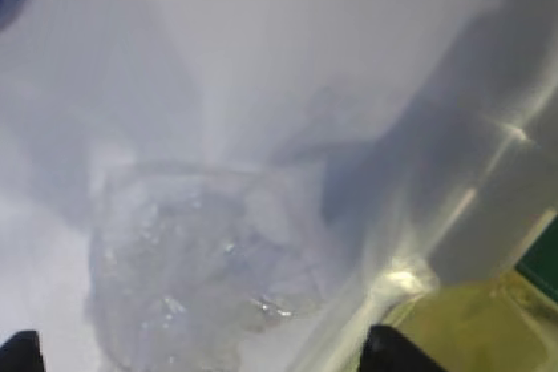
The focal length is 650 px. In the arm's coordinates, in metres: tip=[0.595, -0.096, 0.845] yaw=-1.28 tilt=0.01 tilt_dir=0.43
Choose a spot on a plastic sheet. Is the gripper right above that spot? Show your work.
Plastic sheet: at (190, 302)
Spot straight below the gripper: (195, 235)
Offset right in the picture ≈ -0.001 m
Offset up in the picture ≈ -0.018 m
Picture right, in the arm's axes = (cos(yaw), sin(yaw)) = (cos(-1.28), sin(-1.28)) = (0.287, -0.958)
Picture up, in the arm's axes = (-sin(yaw), cos(yaw)) = (0.958, 0.287)
Move = offset right × picture right + offset up × picture up = -0.001 × (0.287, -0.958) + (-0.018) × (0.958, 0.287) = (-0.018, -0.004) m
Goal = tip + move = (0.595, -0.096) + (-0.018, -0.004) = (0.577, -0.100) m
Length of the move = √((-0.018)² + (-0.004)²) = 0.018 m
Lined up (within 0.02 m)? 0.018 < 0.02, so yes
